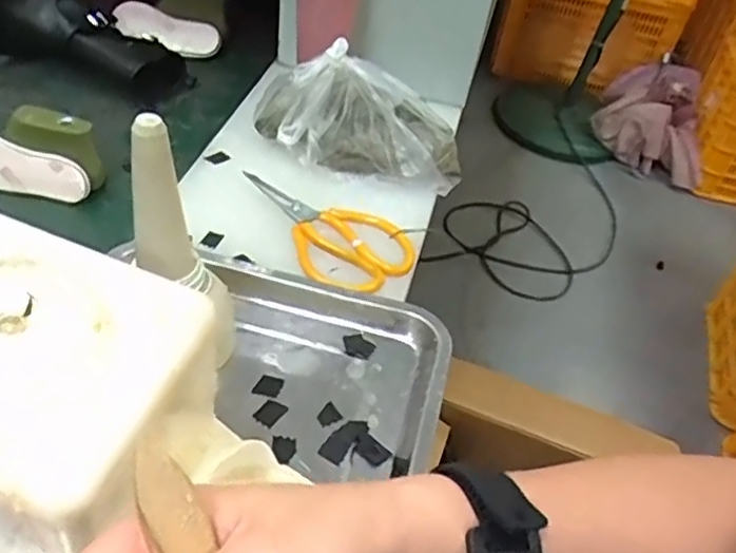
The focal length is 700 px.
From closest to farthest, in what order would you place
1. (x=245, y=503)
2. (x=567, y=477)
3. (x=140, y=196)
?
(x=245, y=503) → (x=567, y=477) → (x=140, y=196)

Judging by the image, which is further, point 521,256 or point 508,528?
point 521,256

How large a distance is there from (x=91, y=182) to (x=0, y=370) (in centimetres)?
43.4

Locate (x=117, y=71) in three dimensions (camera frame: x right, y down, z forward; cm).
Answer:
(-29.1, -23.8, 80.8)

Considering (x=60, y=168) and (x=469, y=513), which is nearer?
(x=469, y=513)

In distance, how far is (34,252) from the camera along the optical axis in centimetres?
34.9

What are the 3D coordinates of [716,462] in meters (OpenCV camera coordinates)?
(0.159, 0.085, 0.318)

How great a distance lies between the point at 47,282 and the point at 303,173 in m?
0.407

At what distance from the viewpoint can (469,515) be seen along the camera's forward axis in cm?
26.4

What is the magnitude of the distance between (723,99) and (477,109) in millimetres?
916

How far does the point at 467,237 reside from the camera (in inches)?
74.55

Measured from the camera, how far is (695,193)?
2.586 metres

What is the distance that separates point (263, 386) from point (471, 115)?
208.3 centimetres

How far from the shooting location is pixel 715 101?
2572 mm

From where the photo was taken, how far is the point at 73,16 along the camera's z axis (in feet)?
2.755

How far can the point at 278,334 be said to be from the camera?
554 mm

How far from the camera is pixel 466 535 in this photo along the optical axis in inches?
10.29

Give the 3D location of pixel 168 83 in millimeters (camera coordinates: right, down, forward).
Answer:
(-239, -230, 832)

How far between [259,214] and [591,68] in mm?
2380

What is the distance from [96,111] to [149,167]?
45.1 cm

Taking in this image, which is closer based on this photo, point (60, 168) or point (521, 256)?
point (60, 168)

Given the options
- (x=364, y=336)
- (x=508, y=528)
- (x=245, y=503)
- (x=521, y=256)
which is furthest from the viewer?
(x=521, y=256)

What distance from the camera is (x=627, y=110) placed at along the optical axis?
263.2 cm
